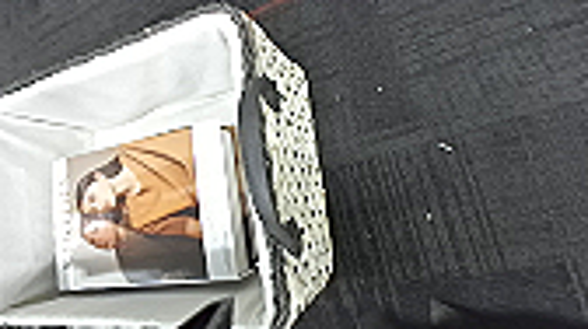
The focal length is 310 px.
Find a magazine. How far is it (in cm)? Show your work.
Position in the image: (148, 201)
Edge pixels: (145, 138), (155, 281)
Apparent size = sqrt((155 - 145)^2 + (281 - 138)^2) = 143 px
Actual size ≈ 16.6 cm
Distance = focal length * actual size / apparent size = 310 * 16.6 / 143 = 36.0 cm
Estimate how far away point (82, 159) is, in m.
0.400
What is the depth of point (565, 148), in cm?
30.8
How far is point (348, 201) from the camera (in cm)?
38.2
